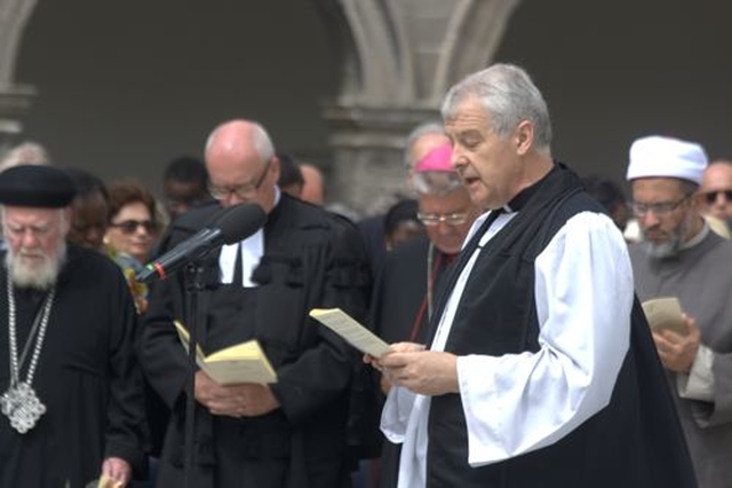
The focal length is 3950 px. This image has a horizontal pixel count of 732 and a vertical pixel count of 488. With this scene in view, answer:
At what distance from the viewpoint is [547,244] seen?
32.6 feet

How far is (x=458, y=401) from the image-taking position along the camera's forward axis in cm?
1016

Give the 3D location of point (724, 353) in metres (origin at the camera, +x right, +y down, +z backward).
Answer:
(1.15, 0.35, -12.63)

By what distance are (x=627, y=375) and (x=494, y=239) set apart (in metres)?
0.53

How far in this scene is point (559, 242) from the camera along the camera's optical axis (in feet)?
32.4

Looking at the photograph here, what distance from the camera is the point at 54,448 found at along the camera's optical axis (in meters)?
12.9

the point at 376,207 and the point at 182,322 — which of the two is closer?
the point at 182,322

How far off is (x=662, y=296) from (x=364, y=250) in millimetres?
1181

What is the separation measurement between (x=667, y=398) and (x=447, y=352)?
1.93 feet

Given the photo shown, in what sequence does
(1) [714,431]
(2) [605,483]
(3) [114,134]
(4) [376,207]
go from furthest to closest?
1. (3) [114,134]
2. (4) [376,207]
3. (1) [714,431]
4. (2) [605,483]

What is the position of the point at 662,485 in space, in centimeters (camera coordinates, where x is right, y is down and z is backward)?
(77, 62, -1021)

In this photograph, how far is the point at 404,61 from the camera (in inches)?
1005

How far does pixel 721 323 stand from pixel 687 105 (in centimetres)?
1980

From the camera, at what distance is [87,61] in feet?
101

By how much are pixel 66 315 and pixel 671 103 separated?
19.7 m

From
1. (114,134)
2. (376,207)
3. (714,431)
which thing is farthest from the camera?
(114,134)

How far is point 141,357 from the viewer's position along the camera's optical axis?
13.1 metres

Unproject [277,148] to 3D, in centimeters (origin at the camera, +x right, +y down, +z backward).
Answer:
(-70, -75, -3108)

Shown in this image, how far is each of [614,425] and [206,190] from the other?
30.9 ft

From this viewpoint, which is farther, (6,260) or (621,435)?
(6,260)

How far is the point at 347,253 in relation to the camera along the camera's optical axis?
1332 centimetres

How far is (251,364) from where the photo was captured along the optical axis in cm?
1190

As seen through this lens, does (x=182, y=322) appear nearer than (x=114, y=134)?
Yes
